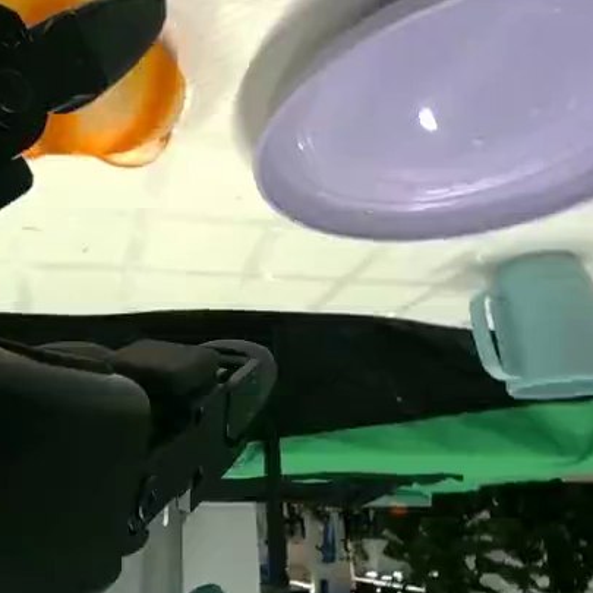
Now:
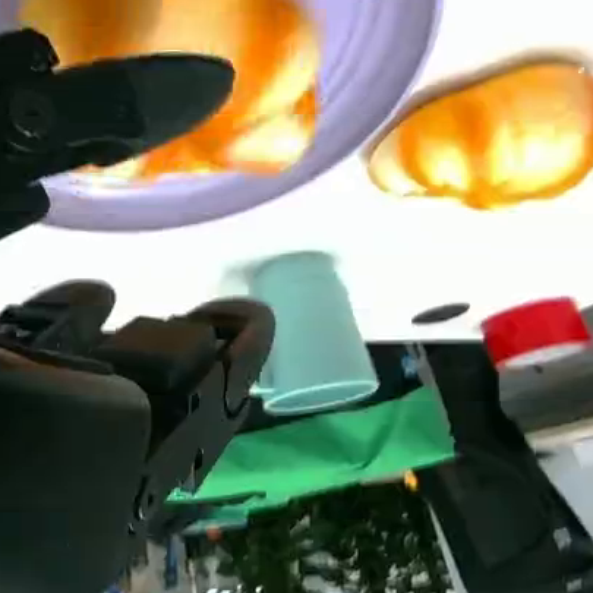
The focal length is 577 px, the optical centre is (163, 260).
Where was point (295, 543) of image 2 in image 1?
[472, 537]
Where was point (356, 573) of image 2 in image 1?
[545, 578]
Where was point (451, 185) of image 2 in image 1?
out of view
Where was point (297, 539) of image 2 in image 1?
[475, 533]
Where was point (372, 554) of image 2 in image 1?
[566, 561]
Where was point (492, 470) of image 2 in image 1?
out of view
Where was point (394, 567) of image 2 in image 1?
out of view
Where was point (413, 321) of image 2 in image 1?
out of view
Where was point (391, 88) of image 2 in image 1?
out of view
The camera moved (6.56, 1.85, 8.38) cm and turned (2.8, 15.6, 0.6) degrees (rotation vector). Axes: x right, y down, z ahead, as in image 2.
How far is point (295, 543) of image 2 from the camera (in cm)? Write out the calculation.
Same point in image 1: (472, 537)
Lens distortion: small
Corrected for the turn = (472, 537) rotated by (-2.8, -15.6, -0.6) degrees = (299, 541)
Disparity in x = 299 - 295 = 4 px, too small to triangulate
Depth by eye ≈ 419.3 cm
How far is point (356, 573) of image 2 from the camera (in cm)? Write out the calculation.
Same point in image 1: (545, 578)
Lens distortion: too large to triangulate
Depth by eye ≈ 412.0 cm
